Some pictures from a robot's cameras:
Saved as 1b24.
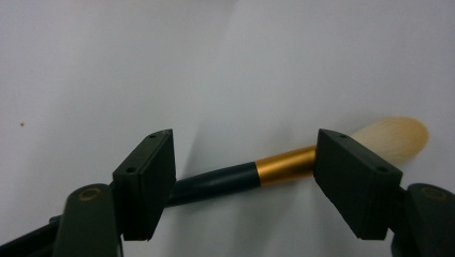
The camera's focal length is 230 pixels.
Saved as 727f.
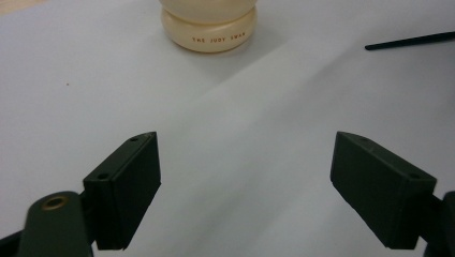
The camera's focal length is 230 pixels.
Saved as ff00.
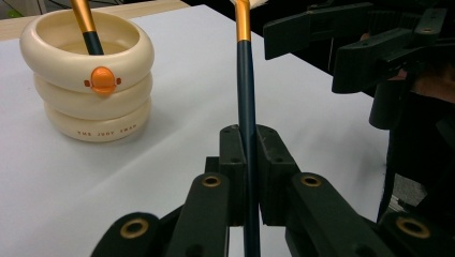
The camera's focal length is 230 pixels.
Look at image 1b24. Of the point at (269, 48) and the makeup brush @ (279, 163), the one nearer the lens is the makeup brush @ (279, 163).
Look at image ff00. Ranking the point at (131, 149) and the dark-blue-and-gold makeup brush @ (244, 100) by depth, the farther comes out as the point at (131, 149).
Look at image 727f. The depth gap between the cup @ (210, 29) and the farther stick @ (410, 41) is 4 cm.
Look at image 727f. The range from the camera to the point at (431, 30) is 28 cm.
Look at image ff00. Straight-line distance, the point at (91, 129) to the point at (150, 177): 7 cm.
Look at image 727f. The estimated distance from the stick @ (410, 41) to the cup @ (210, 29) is 23 cm.
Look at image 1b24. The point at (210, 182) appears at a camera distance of 11 cm.
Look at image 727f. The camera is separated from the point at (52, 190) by 16 cm.
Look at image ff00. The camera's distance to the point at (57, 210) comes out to 19 cm.
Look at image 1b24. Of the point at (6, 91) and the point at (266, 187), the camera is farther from the point at (6, 91).
